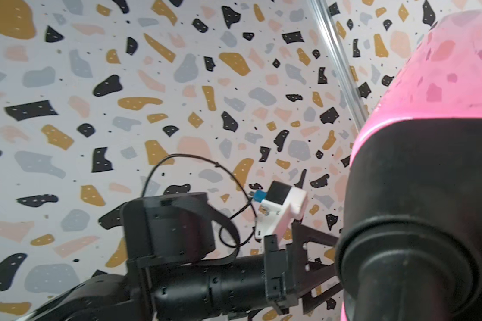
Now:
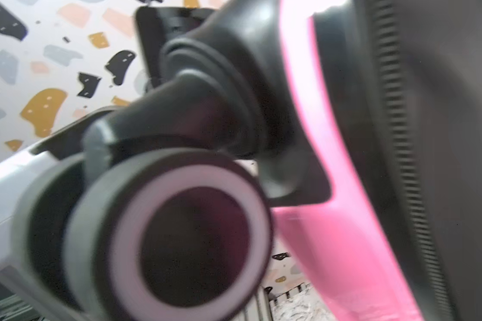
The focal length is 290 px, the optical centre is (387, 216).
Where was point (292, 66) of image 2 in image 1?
moved
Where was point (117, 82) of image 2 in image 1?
[2, 287]
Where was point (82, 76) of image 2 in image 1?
out of view
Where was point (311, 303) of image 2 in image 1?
out of view
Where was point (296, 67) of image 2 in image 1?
moved
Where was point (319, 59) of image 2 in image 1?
moved
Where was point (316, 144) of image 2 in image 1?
moved
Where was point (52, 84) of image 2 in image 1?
out of view
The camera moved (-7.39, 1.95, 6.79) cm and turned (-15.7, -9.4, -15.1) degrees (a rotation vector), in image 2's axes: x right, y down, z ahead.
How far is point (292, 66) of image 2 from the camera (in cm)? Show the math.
In image 1: it moved, so can't triangulate
Depth by eye ~ 8.8 cm
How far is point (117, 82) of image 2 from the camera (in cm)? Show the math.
In image 1: (2, 287)
Lens distortion: small, but non-square pixels can throw off triangulation
Depth by eye ~ 46.1 cm
